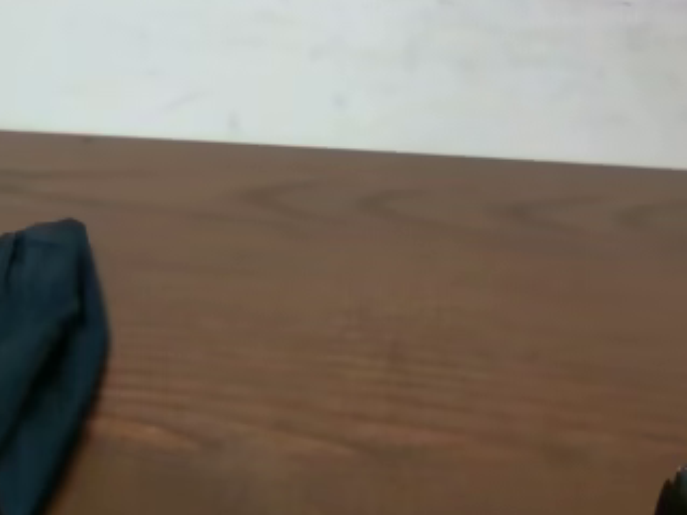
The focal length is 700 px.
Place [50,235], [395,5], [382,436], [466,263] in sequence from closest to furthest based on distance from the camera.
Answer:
[382,436] < [50,235] < [466,263] < [395,5]

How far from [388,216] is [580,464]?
24.1 cm

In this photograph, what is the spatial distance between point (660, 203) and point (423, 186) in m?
0.19

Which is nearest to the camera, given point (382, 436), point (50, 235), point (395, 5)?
point (382, 436)

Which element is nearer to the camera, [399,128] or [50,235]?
[50,235]

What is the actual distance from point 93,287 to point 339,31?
0.29 meters

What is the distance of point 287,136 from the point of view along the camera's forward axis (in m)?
0.60

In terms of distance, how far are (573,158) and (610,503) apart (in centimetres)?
37.5

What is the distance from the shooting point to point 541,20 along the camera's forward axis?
21.75 inches

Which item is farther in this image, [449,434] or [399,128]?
[399,128]

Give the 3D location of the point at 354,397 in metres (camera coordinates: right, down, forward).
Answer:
(0.005, 0.070, 0.352)

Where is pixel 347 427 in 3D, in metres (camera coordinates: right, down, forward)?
(0.002, 0.081, 0.334)

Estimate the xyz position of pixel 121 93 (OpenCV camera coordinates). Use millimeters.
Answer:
(-185, -136, 578)

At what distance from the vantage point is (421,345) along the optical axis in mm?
392

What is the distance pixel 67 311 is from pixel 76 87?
301mm

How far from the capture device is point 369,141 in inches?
23.79

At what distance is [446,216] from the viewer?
52.2cm

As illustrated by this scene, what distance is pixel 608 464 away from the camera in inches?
12.87

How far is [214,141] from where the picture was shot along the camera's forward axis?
604 millimetres

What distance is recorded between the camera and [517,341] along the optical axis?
15.77 inches

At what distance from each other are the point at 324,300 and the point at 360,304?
0.02m

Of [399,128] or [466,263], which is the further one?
[399,128]

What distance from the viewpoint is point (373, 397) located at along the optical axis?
35.3 centimetres
